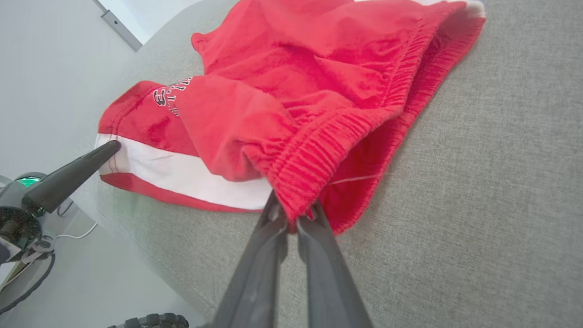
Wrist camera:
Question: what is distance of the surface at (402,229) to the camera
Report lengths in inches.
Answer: 5.2 in

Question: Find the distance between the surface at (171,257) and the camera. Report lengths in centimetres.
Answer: 21.7 cm

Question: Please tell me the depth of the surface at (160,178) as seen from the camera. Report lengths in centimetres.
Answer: 23.3 cm

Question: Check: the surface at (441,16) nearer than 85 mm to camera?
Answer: Nope

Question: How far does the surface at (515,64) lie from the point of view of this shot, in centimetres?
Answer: 14.0 cm

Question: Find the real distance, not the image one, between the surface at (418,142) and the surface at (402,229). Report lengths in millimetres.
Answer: 52 mm

